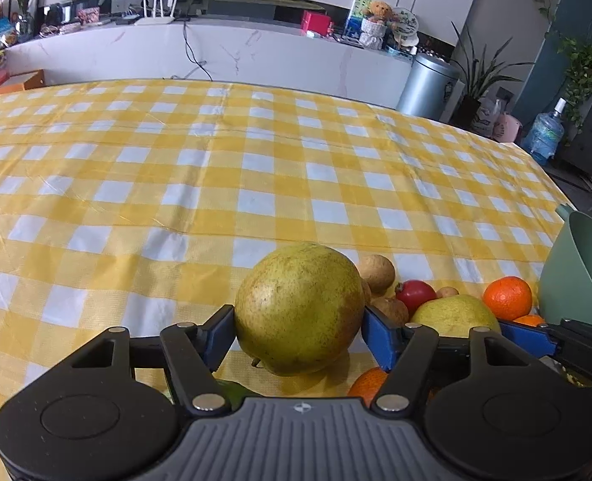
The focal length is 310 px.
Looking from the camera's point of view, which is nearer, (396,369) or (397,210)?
(396,369)

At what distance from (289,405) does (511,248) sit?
13.15 inches

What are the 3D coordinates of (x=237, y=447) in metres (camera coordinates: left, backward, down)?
(0.011, -0.047, 0.038)

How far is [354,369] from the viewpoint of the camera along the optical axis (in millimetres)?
172

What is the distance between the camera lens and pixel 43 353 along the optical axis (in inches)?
5.12

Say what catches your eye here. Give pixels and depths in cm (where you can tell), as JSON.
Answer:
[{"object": "large yellow-green pear", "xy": [299, 307], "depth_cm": 12.5}, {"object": "yellow-and-white checked tablecloth", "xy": [216, 175], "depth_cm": 26.8}, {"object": "red fruit", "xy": [417, 294], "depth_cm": 19.1}, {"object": "metal bin", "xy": [426, 82], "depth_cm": 132.5}, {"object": "green basket", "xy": [586, 275]}]

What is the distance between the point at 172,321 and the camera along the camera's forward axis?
169 mm

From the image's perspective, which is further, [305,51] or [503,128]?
[503,128]

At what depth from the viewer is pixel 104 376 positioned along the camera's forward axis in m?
0.062

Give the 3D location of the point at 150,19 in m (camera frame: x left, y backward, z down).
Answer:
(0.767, -1.199, -1.150)

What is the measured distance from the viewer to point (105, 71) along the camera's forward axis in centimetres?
125.2

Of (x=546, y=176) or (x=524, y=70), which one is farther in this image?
(x=524, y=70)

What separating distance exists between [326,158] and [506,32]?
226.4 cm

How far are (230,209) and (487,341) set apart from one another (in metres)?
0.203

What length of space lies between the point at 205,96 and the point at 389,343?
0.390m

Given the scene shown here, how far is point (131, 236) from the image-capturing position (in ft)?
0.664

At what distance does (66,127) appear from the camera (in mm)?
281

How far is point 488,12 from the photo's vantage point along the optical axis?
4.440 ft
